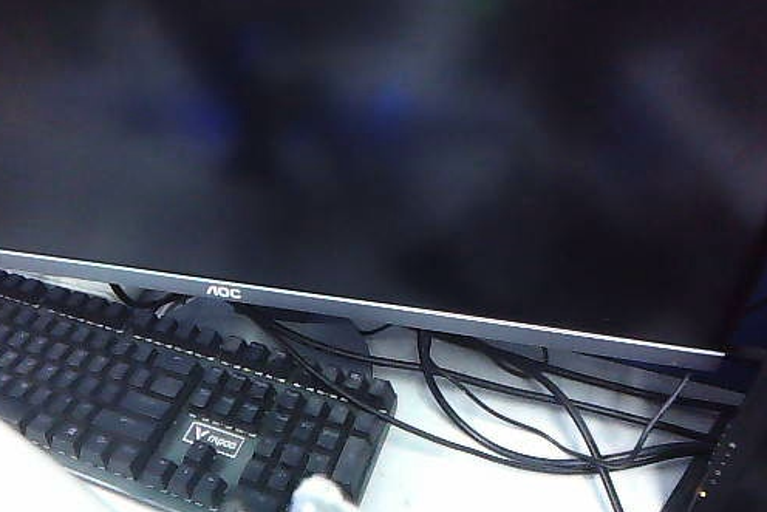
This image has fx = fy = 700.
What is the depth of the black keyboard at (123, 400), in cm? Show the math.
Physical span ≈ 13.5 cm
Endpoints: (91, 480), (157, 317)
Span in the image = √((157 − 91)² + (480 − 317)²) = 176 px
Distance = focal length × physical span / span in the image = 700 × 13.5 / 176 = 53.7 cm
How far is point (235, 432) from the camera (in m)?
0.500
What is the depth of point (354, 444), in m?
0.480
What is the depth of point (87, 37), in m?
0.380
